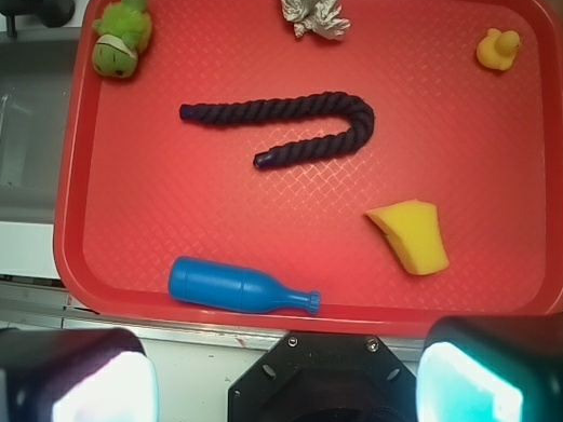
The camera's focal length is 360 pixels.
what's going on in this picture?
a gripper is held over a red tray with a few small things scattered in it, including a bent dark rope, a blue plastic bottle and a little yellow duck.
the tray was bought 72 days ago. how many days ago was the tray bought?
it was bought 72 days ago.
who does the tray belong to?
i can't tell who owns it from a photo.
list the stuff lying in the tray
green plush toy, crumpled foil, yellow duck, dark rope, yellow foam piece, blue bottle
what depth is the duck at (498, 51) at
Give it in mm. Digits only.
288
